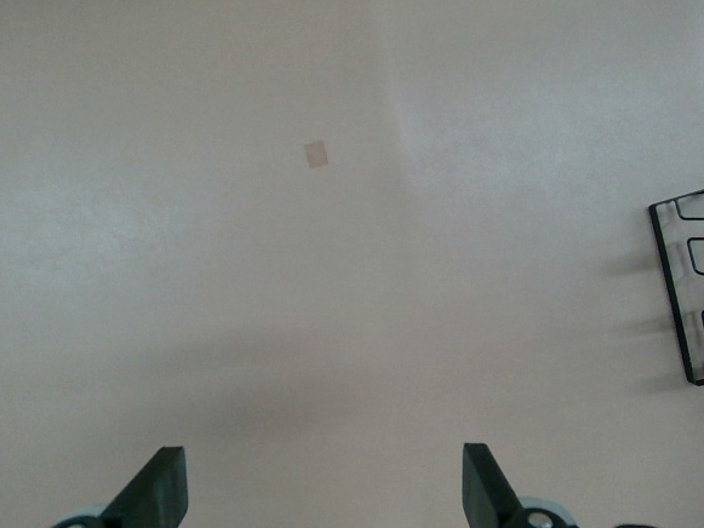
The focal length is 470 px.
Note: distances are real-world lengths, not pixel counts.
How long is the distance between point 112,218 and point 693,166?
697mm

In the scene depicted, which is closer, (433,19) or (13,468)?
(433,19)

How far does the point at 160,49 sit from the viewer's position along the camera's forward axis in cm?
56.6

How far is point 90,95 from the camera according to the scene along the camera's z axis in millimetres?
574

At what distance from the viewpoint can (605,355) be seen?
1.833 ft

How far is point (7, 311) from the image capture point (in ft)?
1.955

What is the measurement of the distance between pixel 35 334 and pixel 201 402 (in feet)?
0.755

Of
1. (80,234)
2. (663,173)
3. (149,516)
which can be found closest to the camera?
(149,516)

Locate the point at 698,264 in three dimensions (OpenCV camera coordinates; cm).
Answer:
(41.0, 0.1, 54.6)

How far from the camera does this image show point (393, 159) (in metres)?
0.559

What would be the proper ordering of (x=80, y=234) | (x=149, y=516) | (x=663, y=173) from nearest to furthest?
(x=149, y=516), (x=663, y=173), (x=80, y=234)

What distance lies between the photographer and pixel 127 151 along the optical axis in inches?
22.65

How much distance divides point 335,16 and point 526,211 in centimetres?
32.0

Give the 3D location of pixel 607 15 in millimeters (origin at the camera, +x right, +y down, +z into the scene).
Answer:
(292, -284, 536)

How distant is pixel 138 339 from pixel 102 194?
18.6 centimetres

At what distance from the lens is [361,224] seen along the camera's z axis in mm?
565

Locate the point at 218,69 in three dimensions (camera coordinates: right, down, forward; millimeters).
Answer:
(-159, -231, 564)

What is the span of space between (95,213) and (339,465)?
438 mm

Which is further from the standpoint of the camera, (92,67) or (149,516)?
(92,67)

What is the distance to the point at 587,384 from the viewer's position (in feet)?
1.843

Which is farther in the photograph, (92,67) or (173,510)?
(92,67)

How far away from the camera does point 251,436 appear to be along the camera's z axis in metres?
0.588

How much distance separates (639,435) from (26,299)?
2.571 ft
